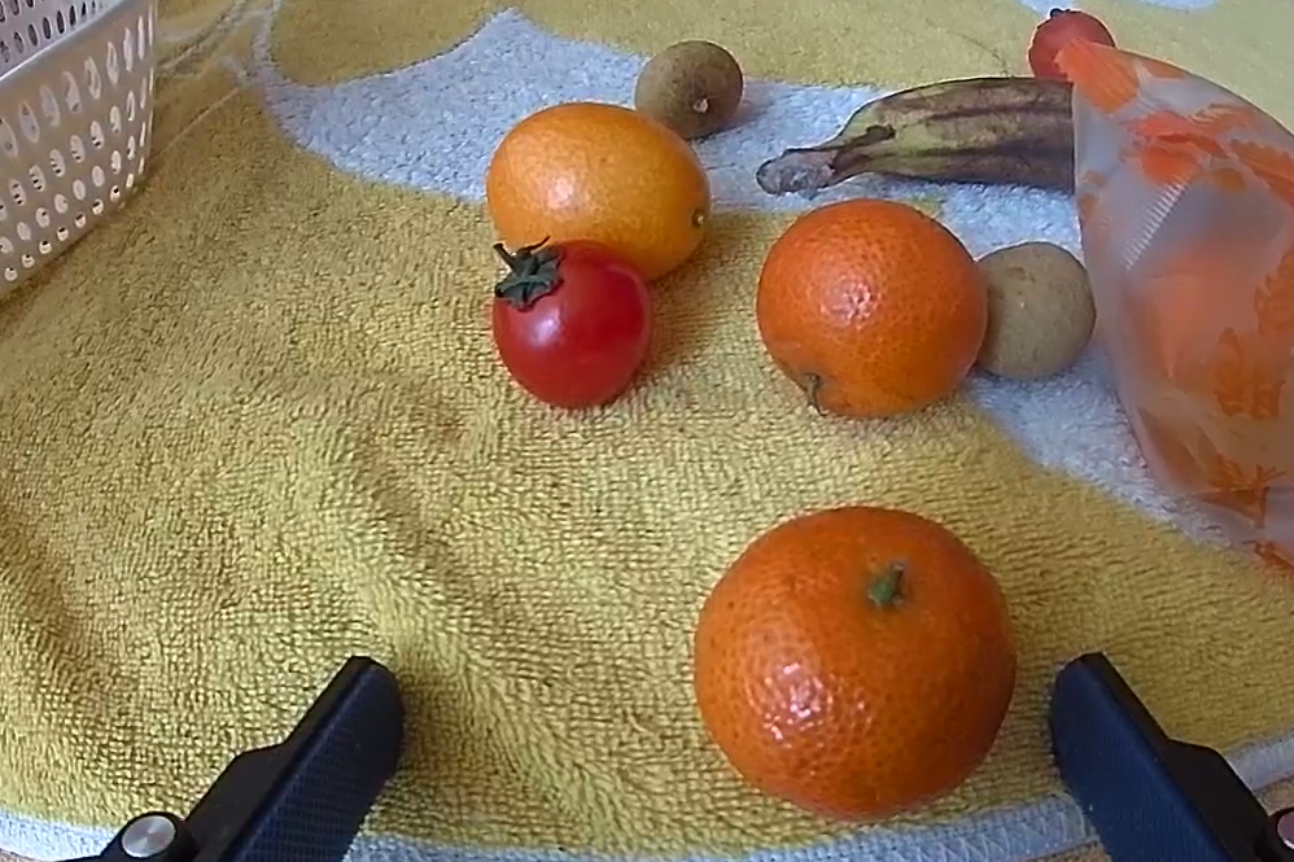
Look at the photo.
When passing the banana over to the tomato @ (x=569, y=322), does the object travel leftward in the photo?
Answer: yes
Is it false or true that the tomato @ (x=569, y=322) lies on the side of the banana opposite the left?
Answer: false
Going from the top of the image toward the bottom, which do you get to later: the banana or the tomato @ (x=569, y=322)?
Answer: the tomato
